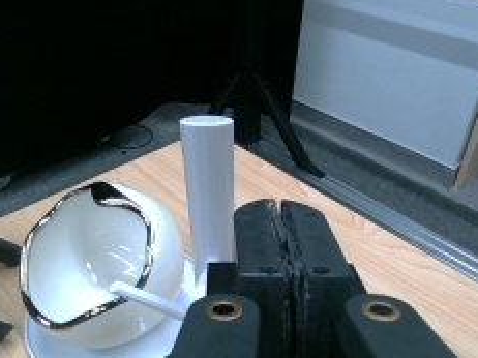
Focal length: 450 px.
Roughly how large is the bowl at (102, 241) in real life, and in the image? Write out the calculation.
Real size ≈ 12.2 cm
Edges: (76, 341), (128, 186)
Size in pixels = sqrt((128 - 76)^2 + (341 - 186)^2) = 163 px
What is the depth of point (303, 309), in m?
0.080
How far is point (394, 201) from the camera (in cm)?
151.0
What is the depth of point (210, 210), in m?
0.182
